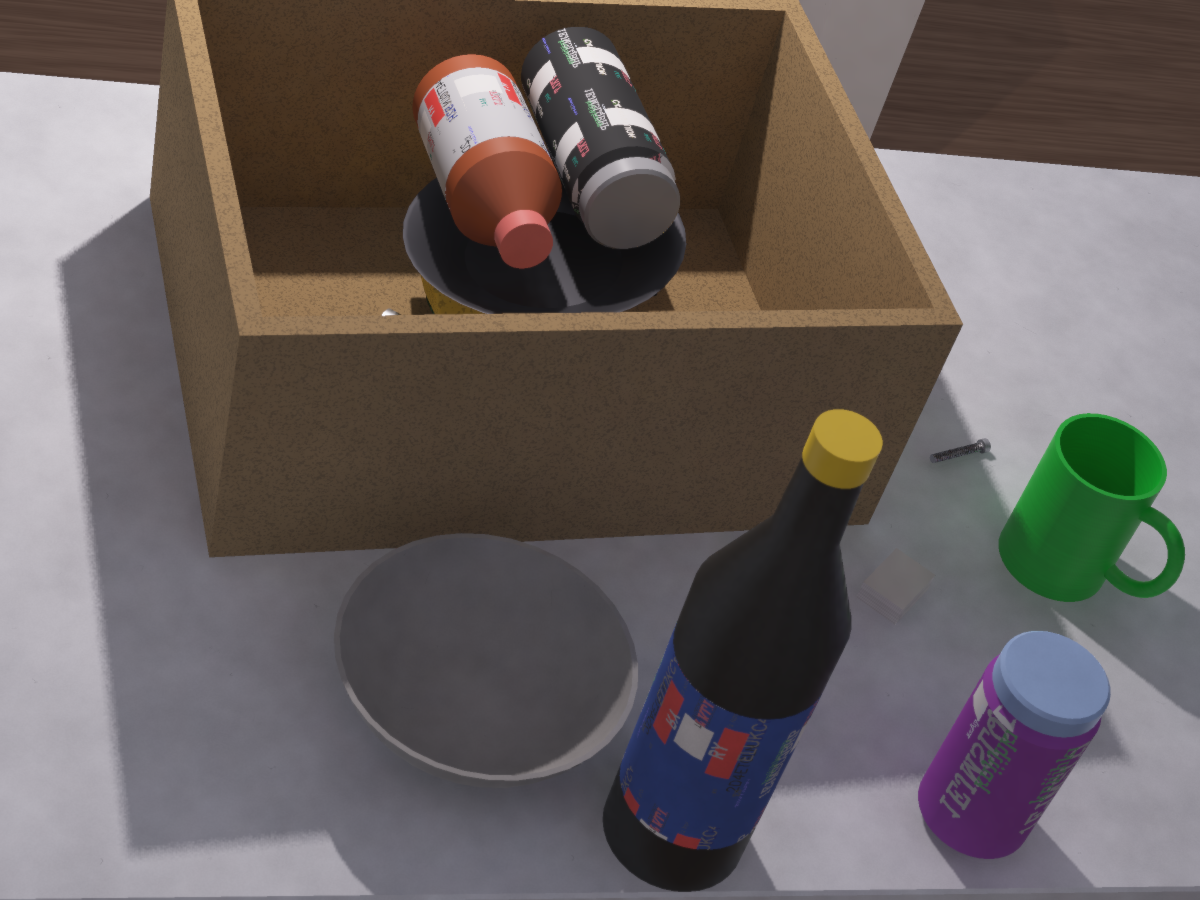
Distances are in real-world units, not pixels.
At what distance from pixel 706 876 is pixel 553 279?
0.358 m

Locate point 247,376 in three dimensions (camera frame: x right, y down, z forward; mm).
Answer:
(-177, -37, 1048)

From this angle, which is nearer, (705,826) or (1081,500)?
(705,826)

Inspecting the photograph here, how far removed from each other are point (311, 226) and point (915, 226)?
0.437m

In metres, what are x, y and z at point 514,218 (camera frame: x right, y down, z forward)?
(-0.046, -0.126, 1.137)

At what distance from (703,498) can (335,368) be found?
0.259m

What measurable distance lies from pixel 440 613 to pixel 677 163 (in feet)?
1.368

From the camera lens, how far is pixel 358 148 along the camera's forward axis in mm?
1331

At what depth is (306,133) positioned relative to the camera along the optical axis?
1312 mm

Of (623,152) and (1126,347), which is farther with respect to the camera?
(1126,347)

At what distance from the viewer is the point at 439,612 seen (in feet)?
3.725

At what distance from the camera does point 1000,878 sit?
3.660 ft

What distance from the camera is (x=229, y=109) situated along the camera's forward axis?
1.283m

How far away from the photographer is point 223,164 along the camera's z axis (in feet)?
3.644

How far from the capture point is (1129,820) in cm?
116.3

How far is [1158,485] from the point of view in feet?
3.993

